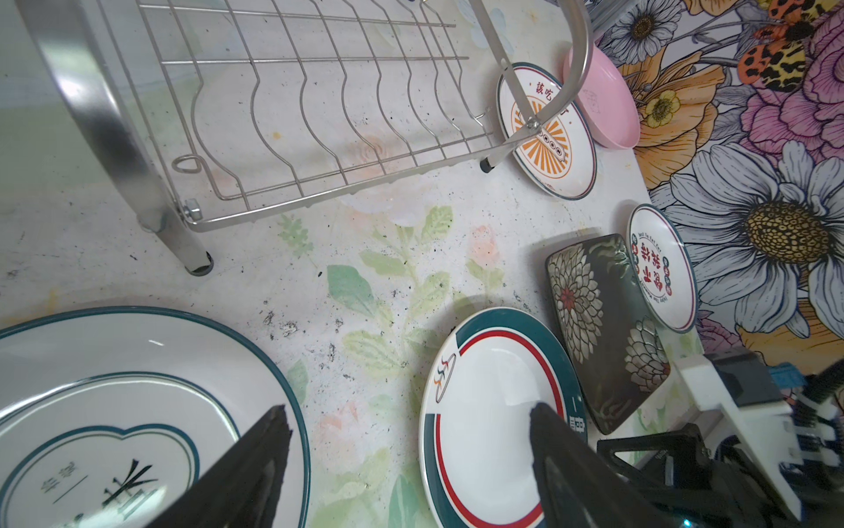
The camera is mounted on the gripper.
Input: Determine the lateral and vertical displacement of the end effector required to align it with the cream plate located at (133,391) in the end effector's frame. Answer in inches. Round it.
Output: 6in to the left; 2in down
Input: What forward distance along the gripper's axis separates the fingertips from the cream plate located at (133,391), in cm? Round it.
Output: about 6cm
